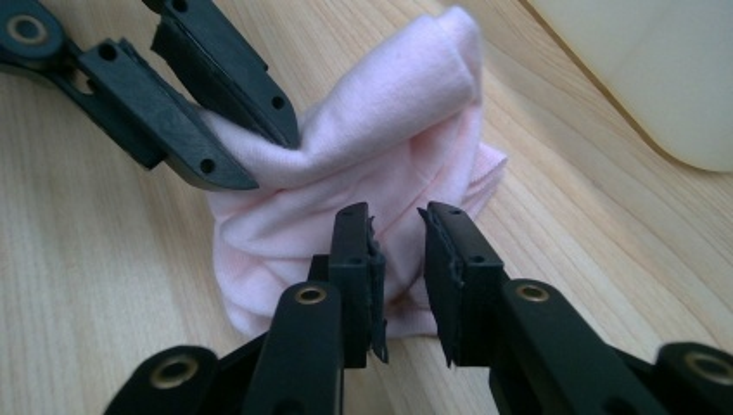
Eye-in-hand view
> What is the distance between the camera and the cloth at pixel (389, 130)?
Roughly 3.1 in.
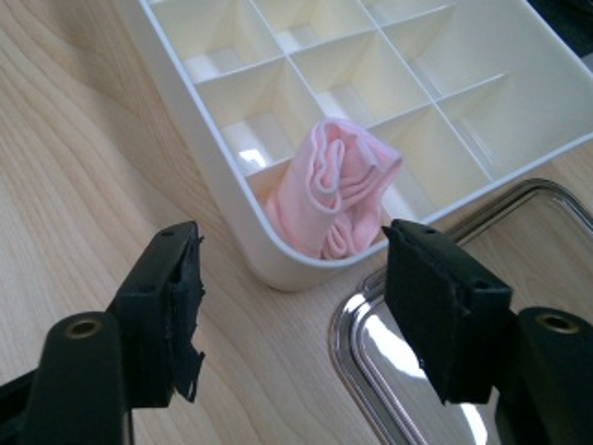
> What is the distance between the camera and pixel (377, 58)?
Roughly 9.9 in.
